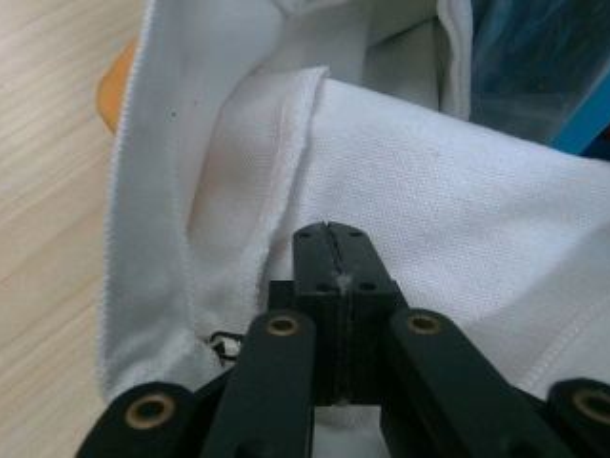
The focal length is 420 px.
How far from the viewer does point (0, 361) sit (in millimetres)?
123

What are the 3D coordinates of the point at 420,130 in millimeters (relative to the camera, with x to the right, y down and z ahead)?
(32, -27, 116)

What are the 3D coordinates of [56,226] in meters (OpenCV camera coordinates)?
(-0.089, -0.001, 0.145)

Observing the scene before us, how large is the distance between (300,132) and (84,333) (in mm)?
91

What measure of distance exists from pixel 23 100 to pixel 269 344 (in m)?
0.174

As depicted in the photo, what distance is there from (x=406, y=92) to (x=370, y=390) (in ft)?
0.422

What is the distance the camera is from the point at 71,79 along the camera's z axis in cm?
17.9

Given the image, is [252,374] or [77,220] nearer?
[252,374]

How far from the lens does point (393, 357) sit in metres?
0.070

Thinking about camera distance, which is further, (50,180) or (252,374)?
(50,180)

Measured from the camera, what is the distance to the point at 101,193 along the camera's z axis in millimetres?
152

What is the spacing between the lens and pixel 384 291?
0.079 metres

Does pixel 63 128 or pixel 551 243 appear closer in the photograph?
pixel 551 243

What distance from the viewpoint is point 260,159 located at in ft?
0.390

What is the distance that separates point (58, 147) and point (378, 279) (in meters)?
0.144

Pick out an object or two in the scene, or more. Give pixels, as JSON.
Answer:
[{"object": "white fabric", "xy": [462, 208]}]

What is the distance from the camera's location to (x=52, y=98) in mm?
174

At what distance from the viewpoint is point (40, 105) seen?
0.172 meters
